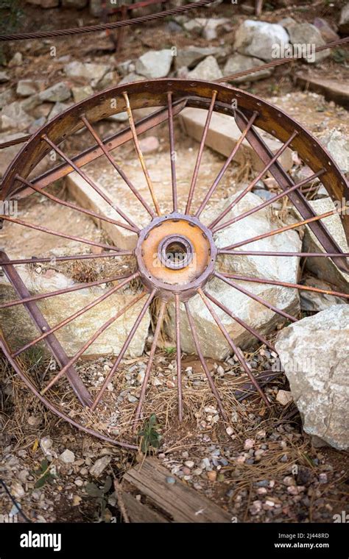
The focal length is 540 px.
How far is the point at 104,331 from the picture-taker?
384cm

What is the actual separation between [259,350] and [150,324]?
0.81 metres

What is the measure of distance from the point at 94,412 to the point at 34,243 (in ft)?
5.34

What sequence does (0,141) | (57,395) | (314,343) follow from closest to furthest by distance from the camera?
(314,343)
(57,395)
(0,141)

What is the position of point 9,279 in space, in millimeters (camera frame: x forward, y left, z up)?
(3518, 1077, -2)

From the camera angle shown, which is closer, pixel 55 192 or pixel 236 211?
pixel 236 211

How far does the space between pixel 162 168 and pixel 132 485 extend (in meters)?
2.87

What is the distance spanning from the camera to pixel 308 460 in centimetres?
299

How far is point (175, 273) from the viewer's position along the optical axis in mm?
3453

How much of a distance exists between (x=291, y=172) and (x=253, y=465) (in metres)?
2.38

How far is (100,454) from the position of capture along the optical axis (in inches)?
129

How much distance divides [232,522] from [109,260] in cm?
210

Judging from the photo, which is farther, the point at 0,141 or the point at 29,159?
the point at 0,141

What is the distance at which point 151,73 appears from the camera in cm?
506

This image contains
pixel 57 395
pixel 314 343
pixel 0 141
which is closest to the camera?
pixel 314 343

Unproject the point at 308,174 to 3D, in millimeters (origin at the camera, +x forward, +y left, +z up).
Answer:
(4246, -1056, 829)

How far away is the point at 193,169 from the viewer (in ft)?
15.6

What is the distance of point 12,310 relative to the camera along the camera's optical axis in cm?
373

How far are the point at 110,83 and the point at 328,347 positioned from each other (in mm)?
3418

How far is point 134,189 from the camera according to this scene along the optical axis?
358 centimetres

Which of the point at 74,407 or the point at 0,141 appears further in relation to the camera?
the point at 0,141

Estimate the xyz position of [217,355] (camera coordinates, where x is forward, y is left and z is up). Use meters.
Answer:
(3.78, -0.30, -0.54)

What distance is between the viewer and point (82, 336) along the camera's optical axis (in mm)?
3848
